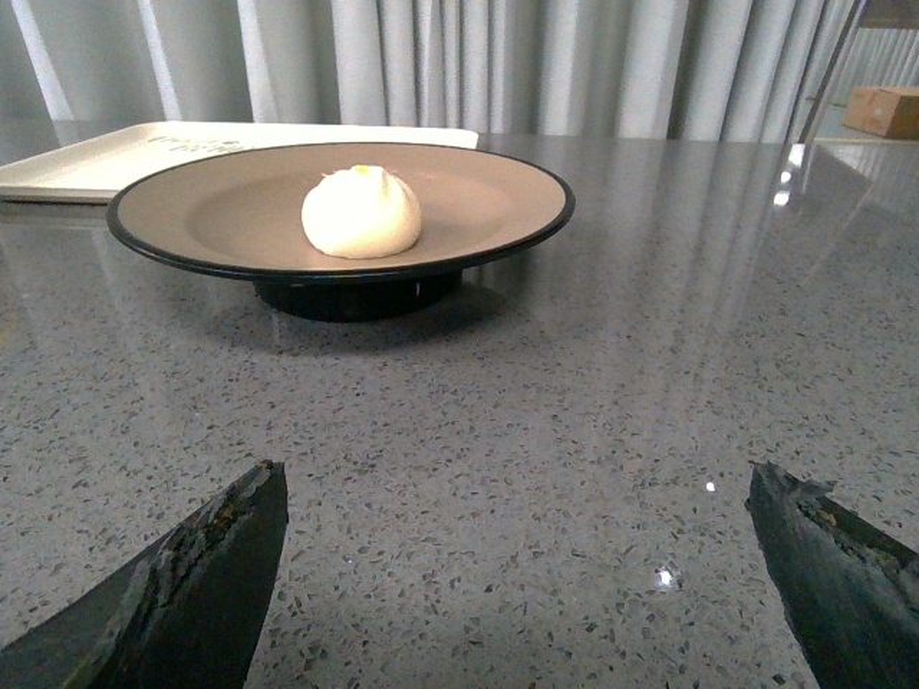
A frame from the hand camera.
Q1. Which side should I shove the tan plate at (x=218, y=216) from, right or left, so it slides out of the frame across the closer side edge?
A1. right

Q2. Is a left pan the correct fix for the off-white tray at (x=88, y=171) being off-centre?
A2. yes

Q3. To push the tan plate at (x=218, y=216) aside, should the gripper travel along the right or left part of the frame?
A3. left

